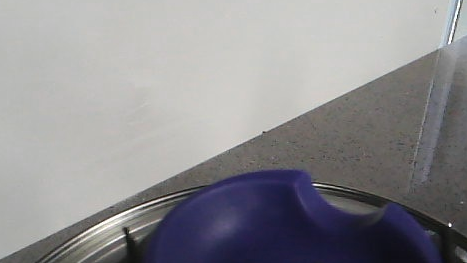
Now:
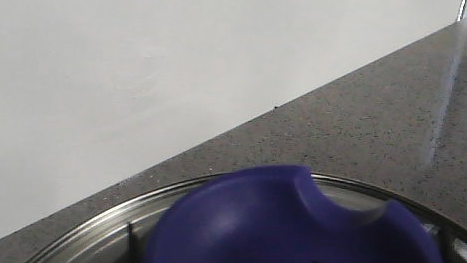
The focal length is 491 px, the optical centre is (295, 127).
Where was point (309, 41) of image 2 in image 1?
[295, 70]
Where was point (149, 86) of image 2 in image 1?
[142, 115]
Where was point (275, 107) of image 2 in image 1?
[263, 132]
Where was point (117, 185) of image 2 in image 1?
[111, 207]
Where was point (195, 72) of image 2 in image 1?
[185, 101]
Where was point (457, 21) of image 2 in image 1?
[439, 48]
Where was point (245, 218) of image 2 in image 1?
moved
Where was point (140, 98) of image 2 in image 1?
[133, 126]
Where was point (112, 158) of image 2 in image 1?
[106, 182]
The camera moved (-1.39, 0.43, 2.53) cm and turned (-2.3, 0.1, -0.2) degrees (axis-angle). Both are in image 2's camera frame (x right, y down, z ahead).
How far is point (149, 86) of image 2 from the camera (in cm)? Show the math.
Match in image 1: (142, 115)
Lens distortion: small
With the camera's turn undone = (142, 115) rotated by (2.3, -0.1, 0.2) degrees = (141, 95)
Parallax in y = 95 - 86 = 9 px, too small to triangulate
Estimated depth ≈ 36.4 cm
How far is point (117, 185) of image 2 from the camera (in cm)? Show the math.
Match in image 1: (111, 207)
Lens distortion: small
With the camera's turn undone = (111, 207) rotated by (2.3, -0.1, 0.2) degrees = (111, 186)
Parallax in x = 111 - 117 = -6 px, too small to triangulate
Estimated depth ≈ 38.3 cm
